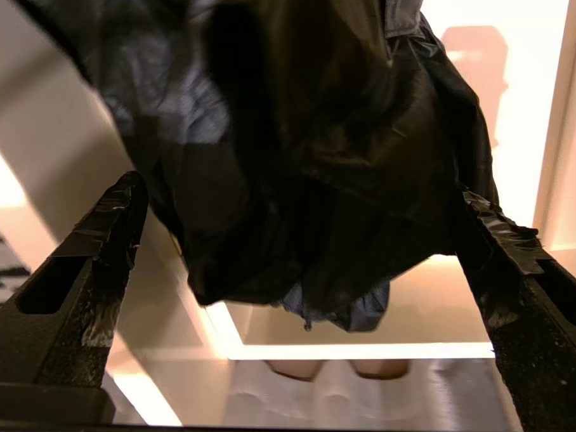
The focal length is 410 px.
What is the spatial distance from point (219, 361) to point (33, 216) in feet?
0.496

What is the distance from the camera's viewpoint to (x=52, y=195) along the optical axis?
12.9cm

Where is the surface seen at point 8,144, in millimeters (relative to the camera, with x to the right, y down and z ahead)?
(-81, -21, 113)

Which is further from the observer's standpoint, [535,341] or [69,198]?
[69,198]

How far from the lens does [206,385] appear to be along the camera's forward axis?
0.221 m

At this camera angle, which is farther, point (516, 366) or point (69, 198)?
point (69, 198)

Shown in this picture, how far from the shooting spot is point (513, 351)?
0.304 ft

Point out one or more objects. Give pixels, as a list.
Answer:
- umbrella fabric (297, 146)

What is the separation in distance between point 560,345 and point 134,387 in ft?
0.522

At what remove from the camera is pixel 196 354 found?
0.698 feet

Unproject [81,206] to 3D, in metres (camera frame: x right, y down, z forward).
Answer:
(-0.074, -0.003, 0.142)

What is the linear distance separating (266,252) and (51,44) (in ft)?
0.342

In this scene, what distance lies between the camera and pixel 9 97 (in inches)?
4.53

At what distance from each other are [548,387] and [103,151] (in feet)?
0.507

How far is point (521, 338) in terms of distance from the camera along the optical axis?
0.090 metres

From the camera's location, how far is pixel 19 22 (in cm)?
12.1

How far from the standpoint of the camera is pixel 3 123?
112mm

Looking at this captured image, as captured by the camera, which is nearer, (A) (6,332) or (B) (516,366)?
(A) (6,332)
